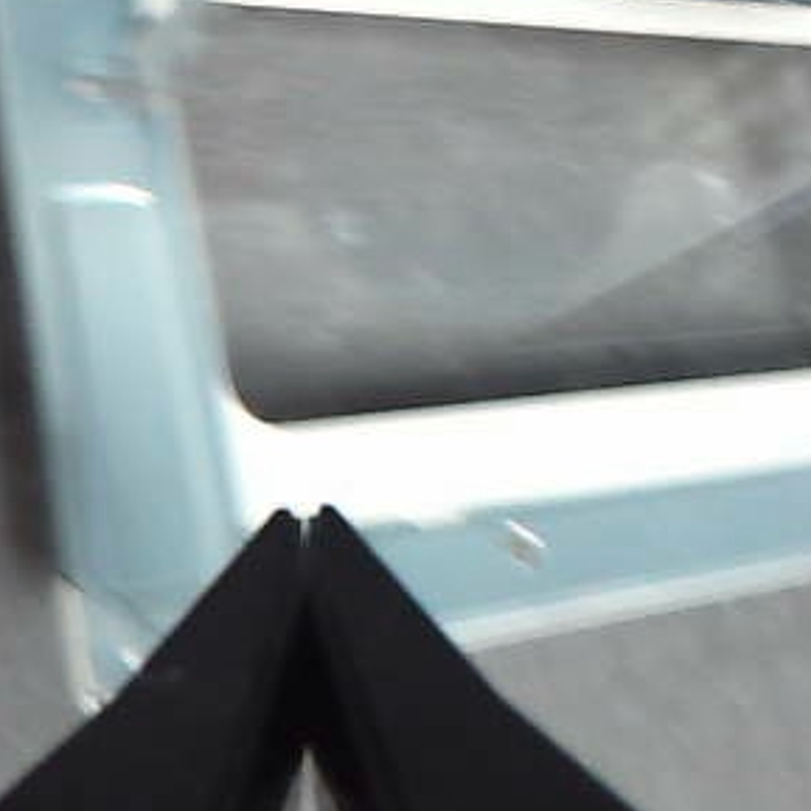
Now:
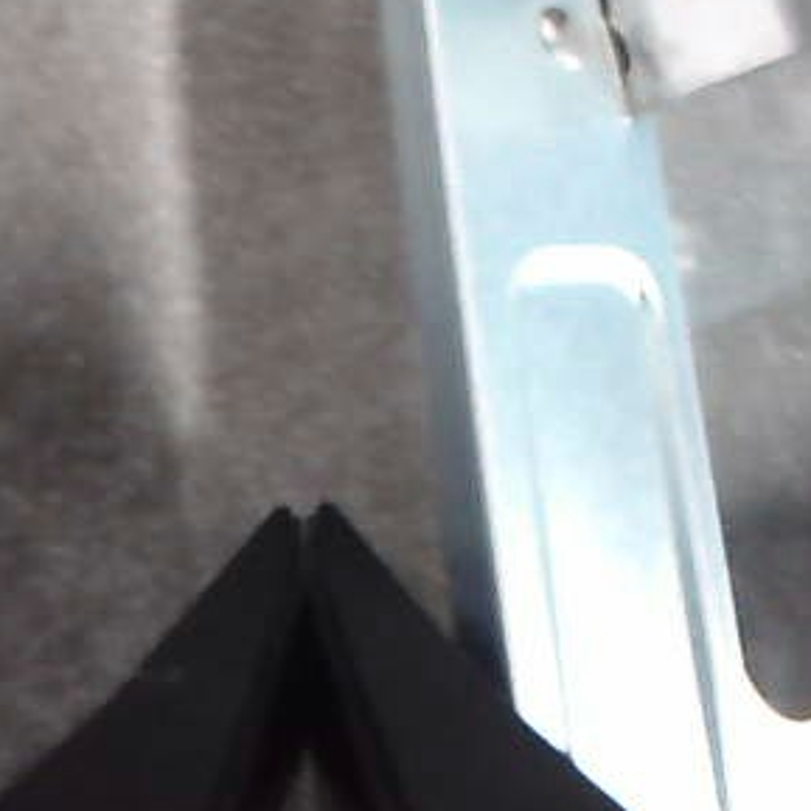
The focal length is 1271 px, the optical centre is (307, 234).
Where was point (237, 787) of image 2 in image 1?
on the gripper
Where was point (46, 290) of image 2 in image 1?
out of view
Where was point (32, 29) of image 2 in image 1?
out of view
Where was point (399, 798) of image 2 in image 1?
on the gripper
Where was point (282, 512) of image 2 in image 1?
on the gripper
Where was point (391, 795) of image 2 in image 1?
on the gripper
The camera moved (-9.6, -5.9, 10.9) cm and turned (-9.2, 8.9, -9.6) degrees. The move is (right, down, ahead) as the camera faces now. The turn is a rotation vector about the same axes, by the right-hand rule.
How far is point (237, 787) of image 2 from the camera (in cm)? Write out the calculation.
Match in image 1: it moves with the camera, so can't triangulate
Depth by eye ≈ 8.4 cm
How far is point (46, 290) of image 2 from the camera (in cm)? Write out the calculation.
Match in image 1: out of view, so can't triangulate
Depth by eye ≈ 13.5 cm
